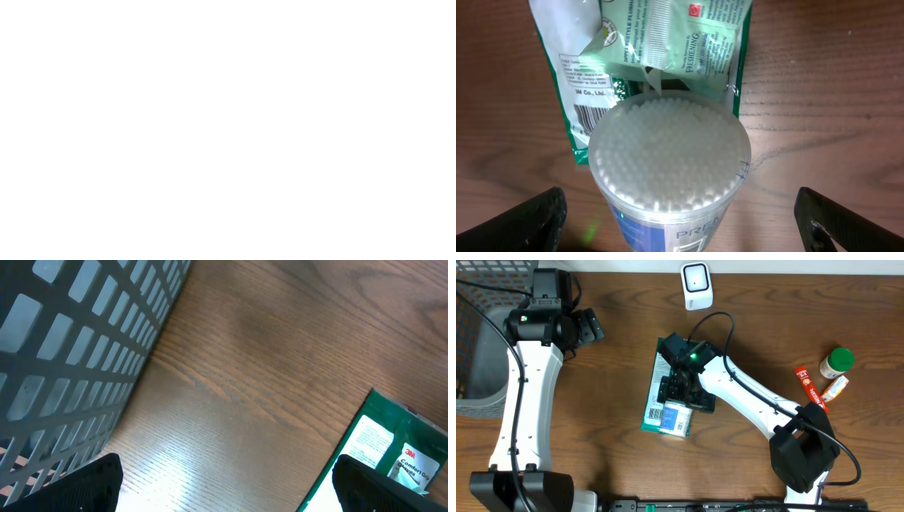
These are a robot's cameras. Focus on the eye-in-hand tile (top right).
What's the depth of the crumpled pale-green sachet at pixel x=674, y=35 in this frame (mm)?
111mm.
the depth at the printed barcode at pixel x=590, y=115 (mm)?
171mm.
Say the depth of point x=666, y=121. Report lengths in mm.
116mm.
